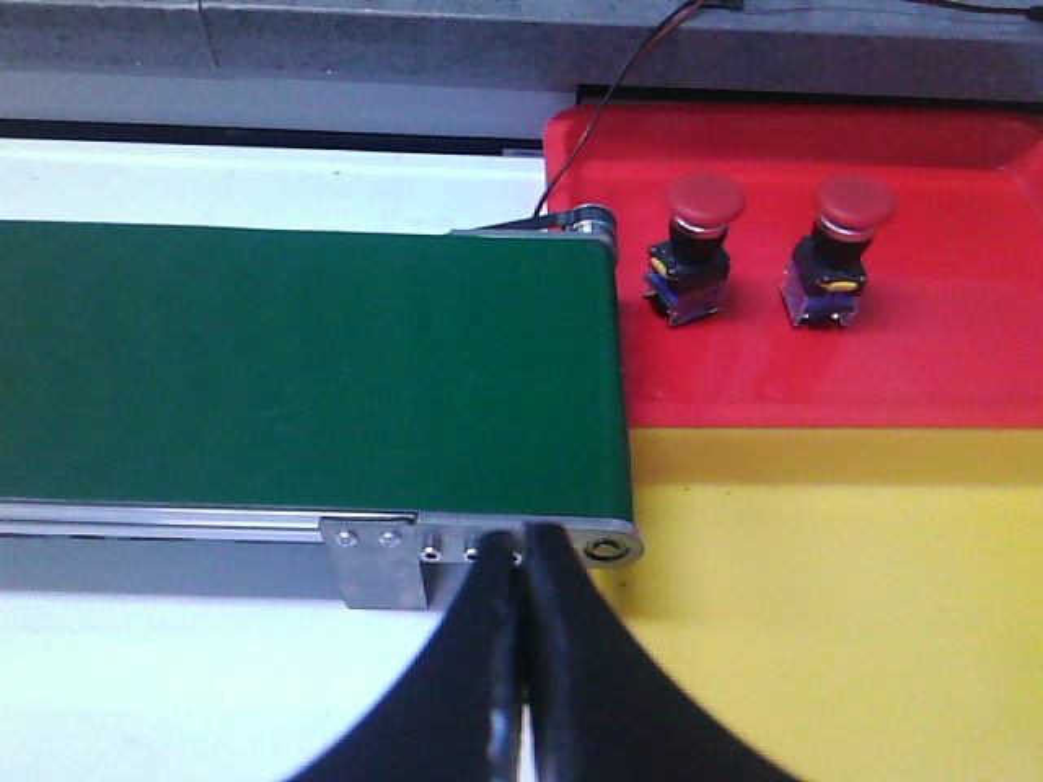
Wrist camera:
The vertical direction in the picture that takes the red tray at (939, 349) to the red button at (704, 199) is up.
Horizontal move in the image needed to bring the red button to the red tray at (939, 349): right.
